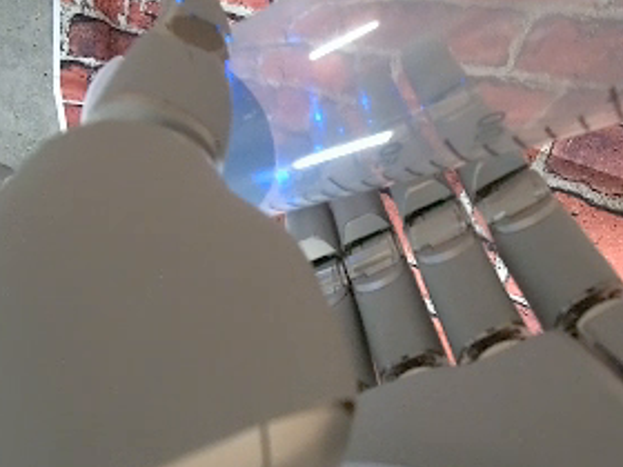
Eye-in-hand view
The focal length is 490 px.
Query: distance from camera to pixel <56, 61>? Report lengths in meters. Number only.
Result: 0.888
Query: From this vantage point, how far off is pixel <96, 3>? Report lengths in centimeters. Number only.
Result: 88.9
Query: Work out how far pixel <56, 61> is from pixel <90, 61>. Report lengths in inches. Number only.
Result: 2.4
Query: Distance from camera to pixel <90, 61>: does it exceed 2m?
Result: no
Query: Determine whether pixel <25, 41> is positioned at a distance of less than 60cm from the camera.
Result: no
